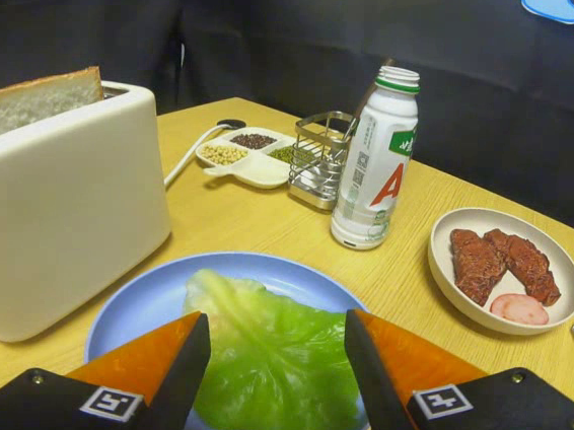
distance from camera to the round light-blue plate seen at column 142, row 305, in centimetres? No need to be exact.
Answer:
25
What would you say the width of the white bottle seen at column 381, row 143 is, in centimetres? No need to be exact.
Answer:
6
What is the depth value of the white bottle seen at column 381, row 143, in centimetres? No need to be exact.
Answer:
29
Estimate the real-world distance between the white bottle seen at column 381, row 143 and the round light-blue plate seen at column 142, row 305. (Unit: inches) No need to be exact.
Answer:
11
